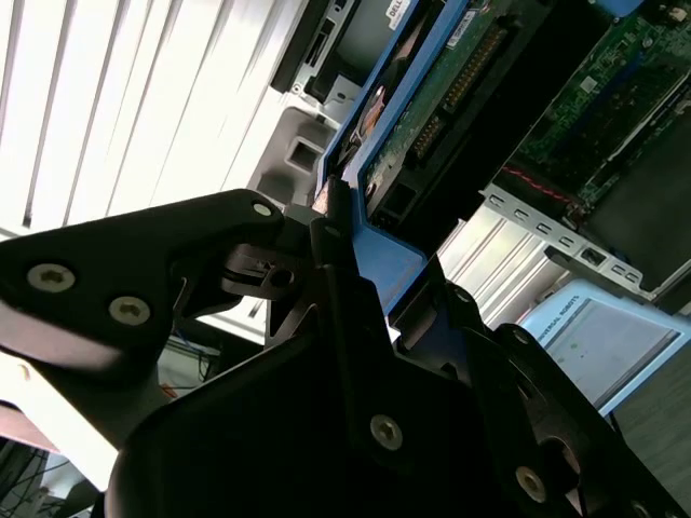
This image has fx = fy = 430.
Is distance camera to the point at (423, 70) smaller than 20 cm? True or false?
True
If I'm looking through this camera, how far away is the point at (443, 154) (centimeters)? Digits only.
12.7
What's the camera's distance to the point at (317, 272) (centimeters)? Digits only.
9.8
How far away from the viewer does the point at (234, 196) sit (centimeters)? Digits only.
10.7
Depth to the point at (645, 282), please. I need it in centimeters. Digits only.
35.3
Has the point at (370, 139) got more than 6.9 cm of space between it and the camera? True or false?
True
